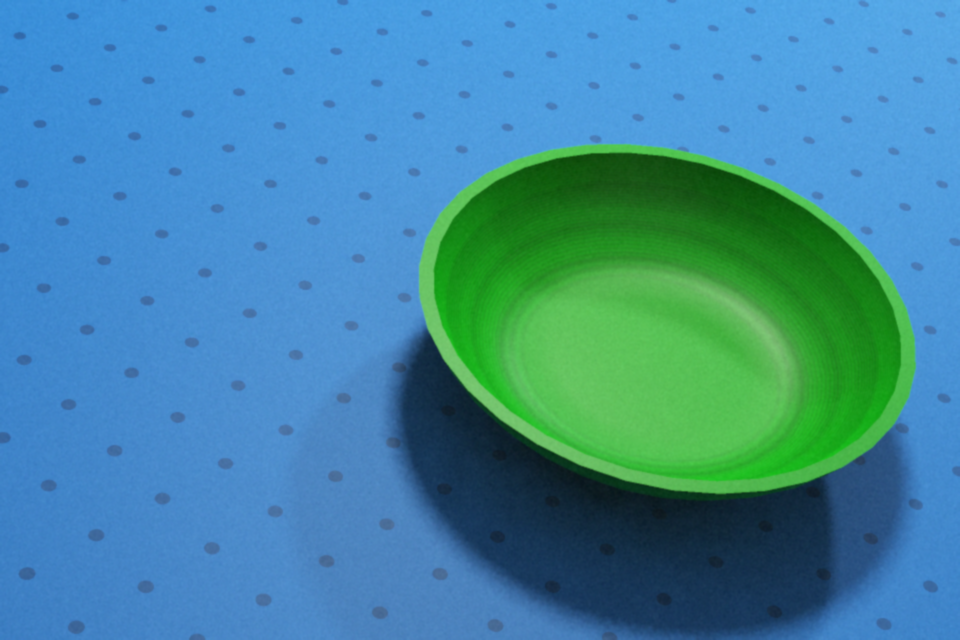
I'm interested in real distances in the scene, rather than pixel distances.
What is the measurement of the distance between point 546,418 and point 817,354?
6.3 cm

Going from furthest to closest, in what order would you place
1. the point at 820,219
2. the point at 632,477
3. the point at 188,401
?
the point at 820,219
the point at 188,401
the point at 632,477

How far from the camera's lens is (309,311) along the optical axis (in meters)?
0.417

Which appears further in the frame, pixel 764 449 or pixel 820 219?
pixel 820 219

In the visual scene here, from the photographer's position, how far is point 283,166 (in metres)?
0.450

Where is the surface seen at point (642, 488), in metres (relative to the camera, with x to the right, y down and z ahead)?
(0.030, 0.031, 0.368)

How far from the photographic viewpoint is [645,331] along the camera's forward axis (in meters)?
0.421

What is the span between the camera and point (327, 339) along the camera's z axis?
0.411m

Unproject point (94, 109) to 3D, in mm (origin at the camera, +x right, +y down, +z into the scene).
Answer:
(-88, -48, 455)

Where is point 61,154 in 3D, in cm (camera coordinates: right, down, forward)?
(-9.3, -3.7, 44.2)

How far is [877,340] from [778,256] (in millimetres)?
33

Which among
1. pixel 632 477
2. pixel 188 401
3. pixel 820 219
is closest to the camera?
pixel 632 477

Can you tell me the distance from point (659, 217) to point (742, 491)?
9.0cm

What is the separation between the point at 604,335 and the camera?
41.8 cm

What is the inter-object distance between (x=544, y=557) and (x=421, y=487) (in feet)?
0.092

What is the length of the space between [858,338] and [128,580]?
0.159 meters

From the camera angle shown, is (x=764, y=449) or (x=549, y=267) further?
(x=549, y=267)

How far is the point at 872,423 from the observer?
386 millimetres

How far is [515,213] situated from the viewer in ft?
1.400

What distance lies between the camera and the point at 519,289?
42.3 cm

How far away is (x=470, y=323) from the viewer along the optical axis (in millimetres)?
406

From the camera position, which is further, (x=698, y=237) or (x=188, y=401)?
(x=698, y=237)

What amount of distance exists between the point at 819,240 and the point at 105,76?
0.553 feet
